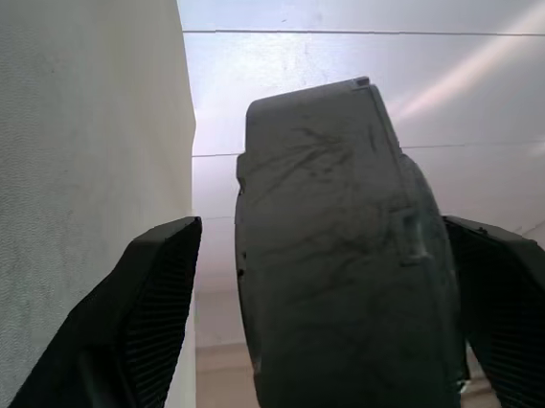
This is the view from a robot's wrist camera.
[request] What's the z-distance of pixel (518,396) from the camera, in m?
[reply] Approx. 0.070 meters
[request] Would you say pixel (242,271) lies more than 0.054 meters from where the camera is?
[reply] Yes
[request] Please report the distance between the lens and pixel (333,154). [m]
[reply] Approx. 0.087 meters
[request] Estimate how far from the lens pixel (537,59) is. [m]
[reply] Approx. 0.885 meters
